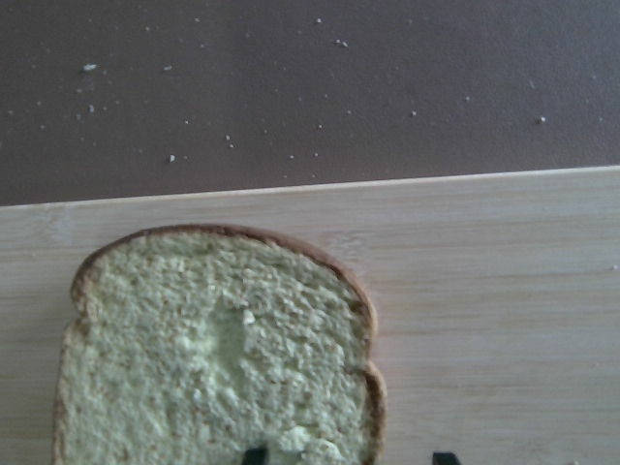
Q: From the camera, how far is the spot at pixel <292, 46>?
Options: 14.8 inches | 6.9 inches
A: 6.9 inches
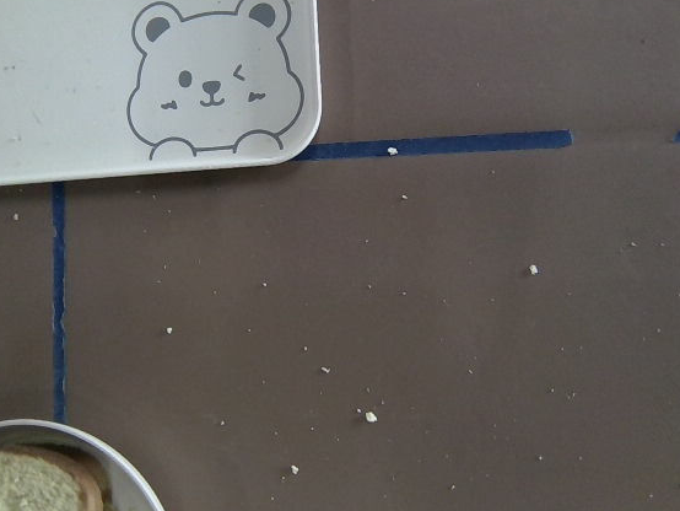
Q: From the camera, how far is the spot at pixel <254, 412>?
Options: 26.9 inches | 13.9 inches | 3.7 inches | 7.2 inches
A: 13.9 inches
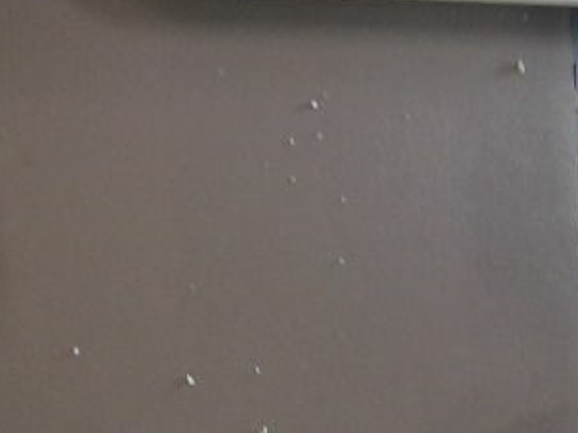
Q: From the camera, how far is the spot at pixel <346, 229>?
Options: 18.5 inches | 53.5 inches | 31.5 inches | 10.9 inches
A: 10.9 inches
